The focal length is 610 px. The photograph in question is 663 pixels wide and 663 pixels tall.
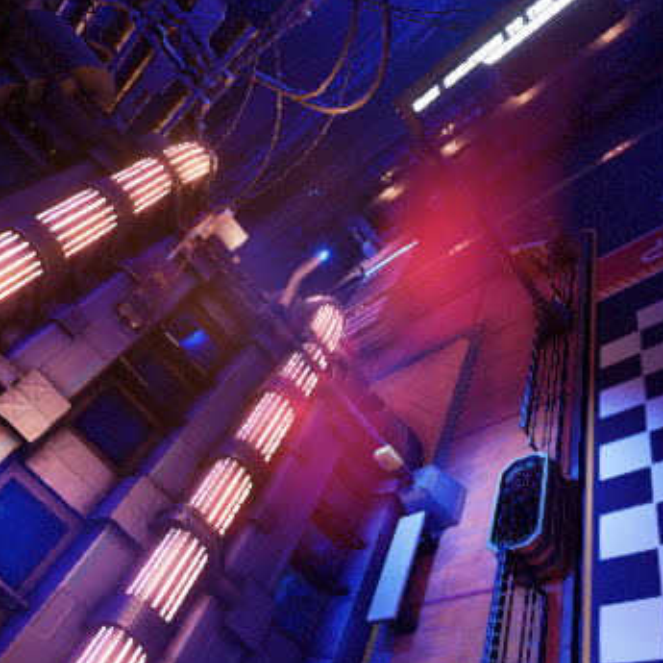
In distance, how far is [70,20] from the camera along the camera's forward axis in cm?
1762

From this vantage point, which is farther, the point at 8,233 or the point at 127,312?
the point at 127,312

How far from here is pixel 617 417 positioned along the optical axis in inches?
480

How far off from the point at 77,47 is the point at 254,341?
718cm

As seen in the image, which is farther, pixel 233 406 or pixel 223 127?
pixel 223 127

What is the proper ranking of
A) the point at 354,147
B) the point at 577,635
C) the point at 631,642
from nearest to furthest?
the point at 631,642
the point at 577,635
the point at 354,147

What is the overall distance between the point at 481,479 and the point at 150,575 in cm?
766

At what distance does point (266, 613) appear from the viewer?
991cm

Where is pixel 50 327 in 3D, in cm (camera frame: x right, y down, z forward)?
(-437, -3, 961)

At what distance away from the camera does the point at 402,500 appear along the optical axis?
12.9 meters

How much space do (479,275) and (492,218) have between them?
859 centimetres

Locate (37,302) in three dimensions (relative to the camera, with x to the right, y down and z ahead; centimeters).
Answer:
(-458, -42, 963)

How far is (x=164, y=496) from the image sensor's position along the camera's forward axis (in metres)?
9.55

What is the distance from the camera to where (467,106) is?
3715 cm

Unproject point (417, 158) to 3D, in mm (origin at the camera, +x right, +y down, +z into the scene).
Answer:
(5536, -10918, 40034)

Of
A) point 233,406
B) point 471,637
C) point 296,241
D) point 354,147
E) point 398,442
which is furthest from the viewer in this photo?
point 296,241

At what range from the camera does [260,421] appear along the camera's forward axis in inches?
425

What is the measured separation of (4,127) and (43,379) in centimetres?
531

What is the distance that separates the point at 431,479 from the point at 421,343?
1033 cm

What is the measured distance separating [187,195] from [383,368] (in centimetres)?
1195

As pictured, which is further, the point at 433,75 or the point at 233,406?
the point at 433,75

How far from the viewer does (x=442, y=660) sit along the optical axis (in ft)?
32.3

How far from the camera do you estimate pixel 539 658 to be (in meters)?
8.59
